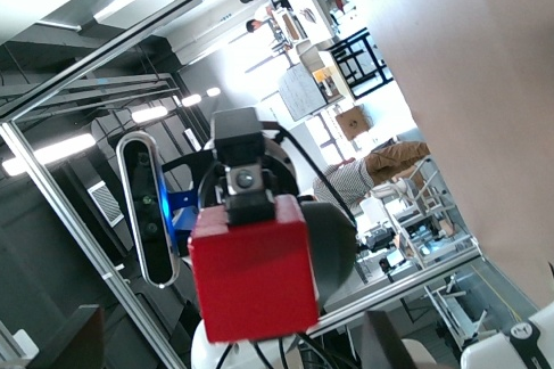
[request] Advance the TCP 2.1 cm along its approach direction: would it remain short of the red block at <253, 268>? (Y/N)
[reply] Y
